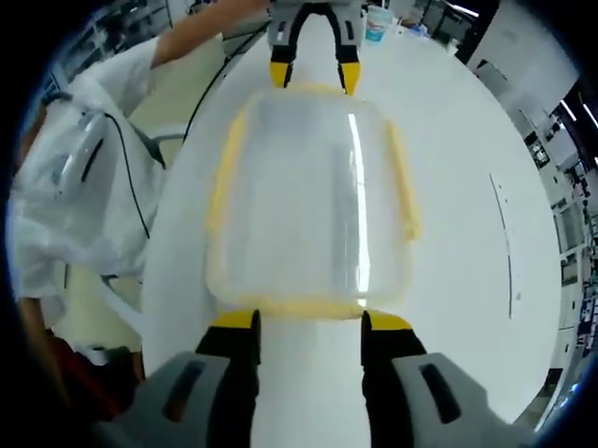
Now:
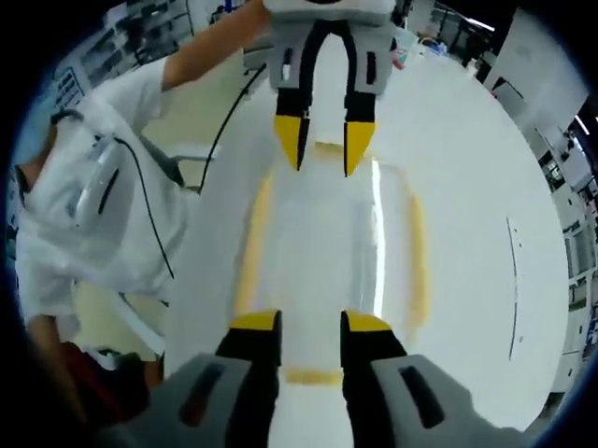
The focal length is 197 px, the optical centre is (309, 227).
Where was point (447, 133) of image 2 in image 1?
[423, 97]
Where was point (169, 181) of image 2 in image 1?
[150, 158]
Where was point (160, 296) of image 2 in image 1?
[141, 275]
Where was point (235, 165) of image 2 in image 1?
[215, 124]
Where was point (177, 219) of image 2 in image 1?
[159, 194]
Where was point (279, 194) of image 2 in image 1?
[257, 144]
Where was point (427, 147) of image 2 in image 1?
[403, 106]
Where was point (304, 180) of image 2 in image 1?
[281, 131]
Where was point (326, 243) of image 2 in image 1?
[304, 183]
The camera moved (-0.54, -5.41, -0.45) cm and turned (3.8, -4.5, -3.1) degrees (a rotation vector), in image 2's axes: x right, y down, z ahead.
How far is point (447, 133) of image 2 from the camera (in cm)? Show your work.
In image 1: (423, 97)
Lens distortion: too large to triangulate
Depth by eye ~ 33.0 cm
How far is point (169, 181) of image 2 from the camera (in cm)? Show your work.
In image 1: (150, 158)
Lens distortion: too large to triangulate
Depth by eye ~ 40.3 cm
